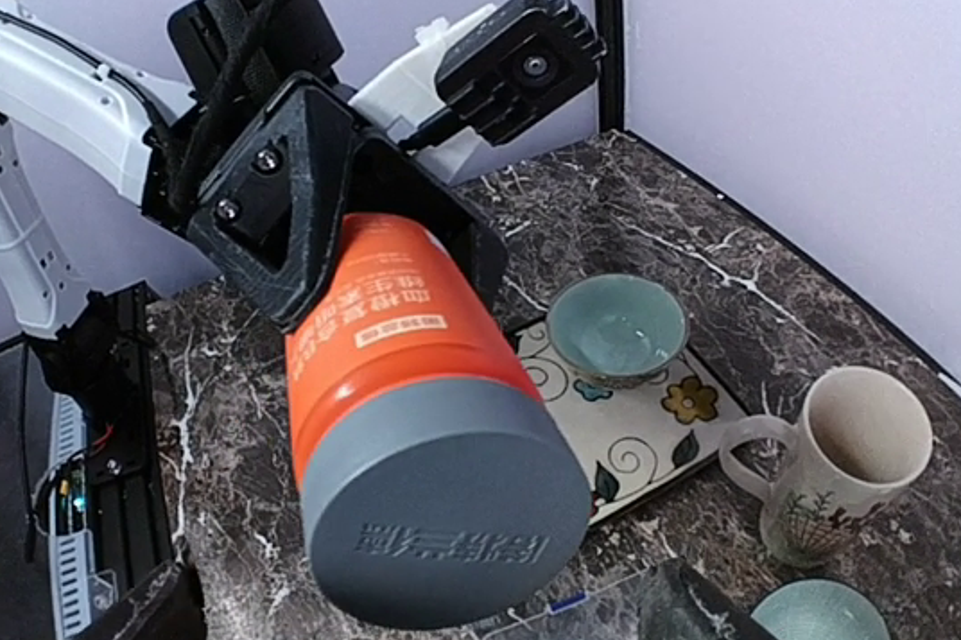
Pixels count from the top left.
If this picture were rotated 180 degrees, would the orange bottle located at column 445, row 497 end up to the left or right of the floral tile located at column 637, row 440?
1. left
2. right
2

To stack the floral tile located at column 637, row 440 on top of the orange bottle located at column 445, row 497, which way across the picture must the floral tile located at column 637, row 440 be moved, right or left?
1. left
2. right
1

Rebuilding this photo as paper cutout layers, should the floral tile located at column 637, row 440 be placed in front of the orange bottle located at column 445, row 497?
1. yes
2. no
2

